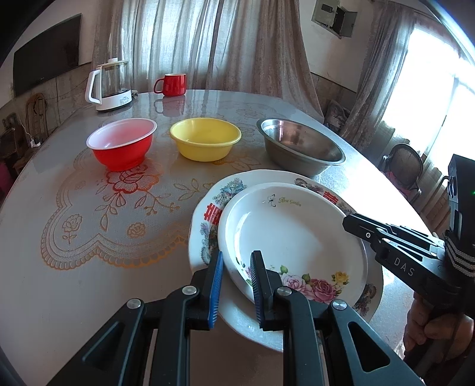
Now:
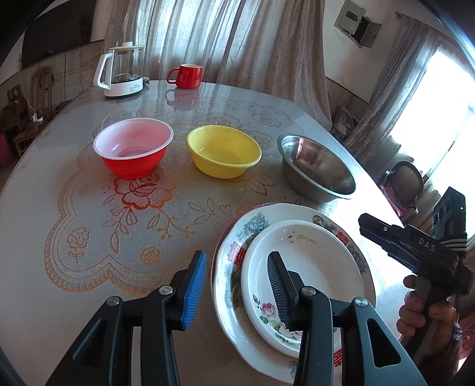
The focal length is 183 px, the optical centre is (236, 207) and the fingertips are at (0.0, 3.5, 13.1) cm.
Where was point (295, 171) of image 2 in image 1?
[275, 145]
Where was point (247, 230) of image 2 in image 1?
[225, 194]
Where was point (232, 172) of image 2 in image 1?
[213, 153]
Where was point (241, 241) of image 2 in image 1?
[218, 203]
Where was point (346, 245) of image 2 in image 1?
[336, 204]
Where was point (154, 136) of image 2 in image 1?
[140, 129]
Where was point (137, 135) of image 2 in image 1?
[124, 131]
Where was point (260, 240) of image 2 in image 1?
[237, 201]
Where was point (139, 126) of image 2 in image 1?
[126, 124]
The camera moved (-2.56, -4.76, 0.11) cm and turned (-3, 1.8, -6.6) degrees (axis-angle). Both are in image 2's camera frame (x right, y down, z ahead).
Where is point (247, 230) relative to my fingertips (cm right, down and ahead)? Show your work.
In image 1: (225, 194)
Lens distortion: small
With the camera's turn undone = (225, 194) rotated by (3, -1.8, 6.6) degrees = (221, 183)
Parallax in y = 183 − 230 = -47 px
Pixels from centre = 183 − 207 = -24 px
Depth = (focal length × move down − pixels from centre × move ahead) / parallax = (183 × (-4.76) − (-24) × 0.11) / (-47) = (-871.08 − (-2.64)) / (-47) = -868.44 / (-47) = 18.5 cm
Right of the camera = (x − centre x) × depth / focal length = (247 − 236) × 18.5 / 183 = 1.1 cm
Down from the camera = (y − centre y) × depth / focal length = (230 − 207) × 18.5 / 183 = 2.3 cm
Offset = (right, down, depth) − fingertips = (1.1, 2.3, 18.5) − (0.0, 3.5, 13.1) = (1.1, -1.2, 5.4) cm
If I closed now, would that point be between the fingertips? no
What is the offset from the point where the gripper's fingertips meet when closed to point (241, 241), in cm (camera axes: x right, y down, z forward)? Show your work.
In image 1: (218, 203)
Lens distortion: small
With the camera's turn undone = (218, 203) rotated by (3, -1.8, 6.6) degrees = (213, 191)
Parallax in y = 191 − 241 = -50 px
Pixels from centre = 191 − 207 = -16 px
Depth = (focal length × move down − pixels from centre × move ahead) / parallax = (183 × (-4.76) − (-16) × 0.11) / (-50) = (-871.08 − (-1.76)) / (-50) = -869.32 / (-50) = 17.4 cm
Right of the camera = (x − centre x) × depth / focal length = (241 − 236) × 17.4 / 183 = 0.5 cm
Down from the camera = (y − centre y) × depth / focal length = (241 − 207) × 17.4 / 183 = 3.2 cm
Offset = (right, down, depth) − fingertips = (0.5, 3.2, 17.4) − (0.0, 3.5, 13.1) = (0.5, -0.3, 4.3) cm
If I closed now, would that point be between the fingertips? no
